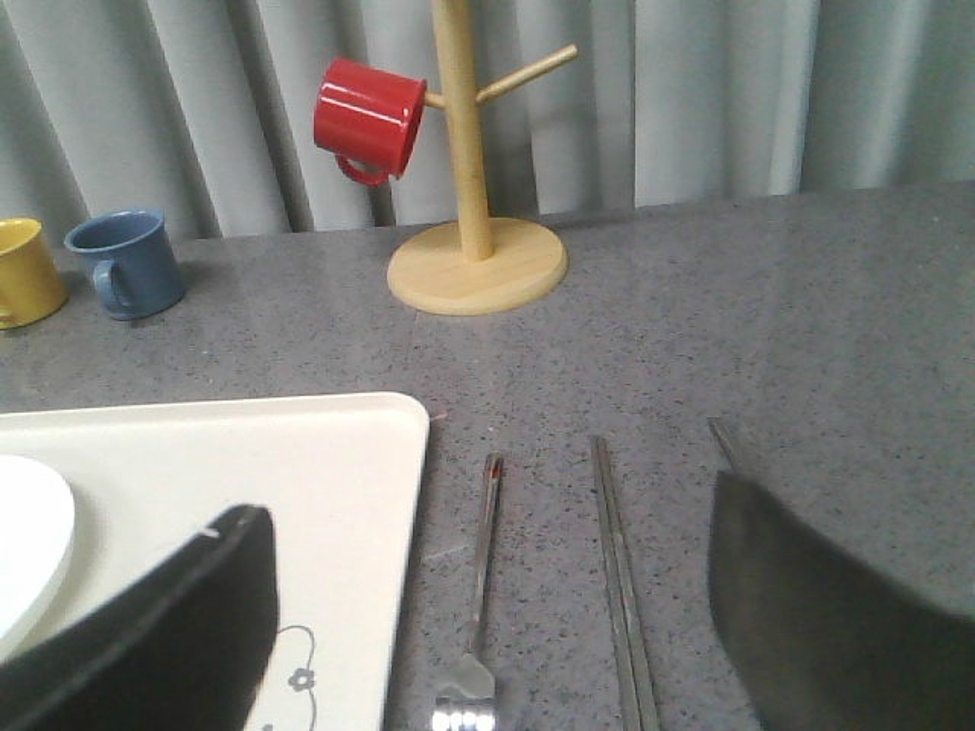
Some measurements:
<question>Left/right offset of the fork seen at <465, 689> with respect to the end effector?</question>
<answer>left by 0.012 m</answer>
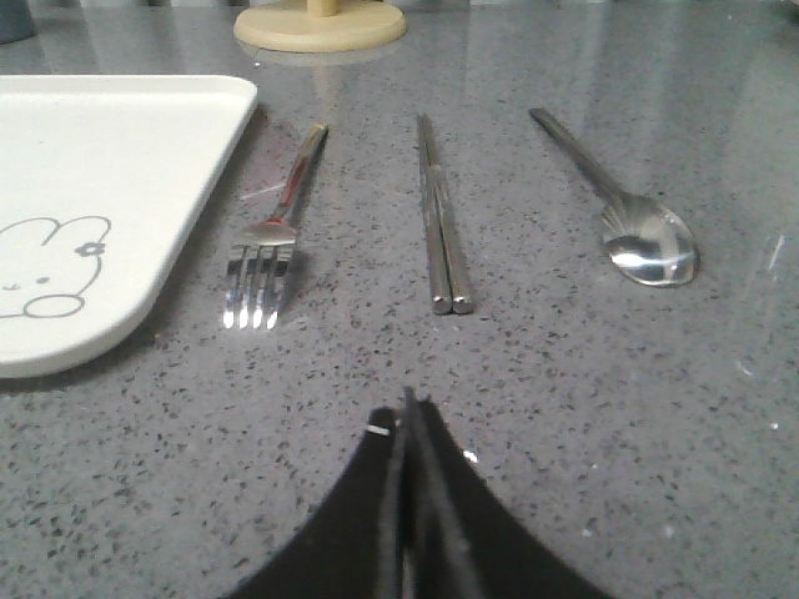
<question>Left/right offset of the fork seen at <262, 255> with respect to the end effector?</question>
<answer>left by 0.053 m</answer>
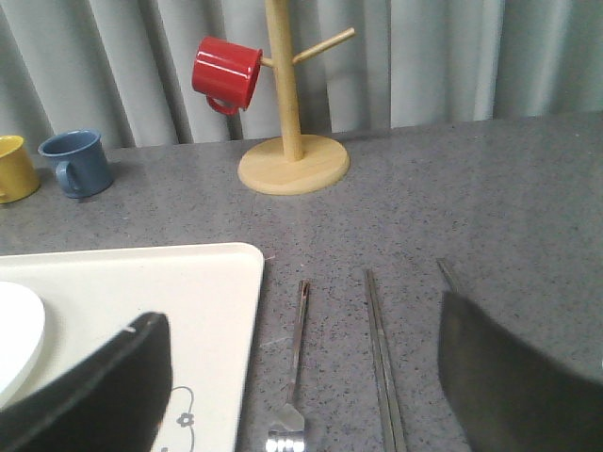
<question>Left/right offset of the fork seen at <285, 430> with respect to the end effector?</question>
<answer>left by 0.013 m</answer>
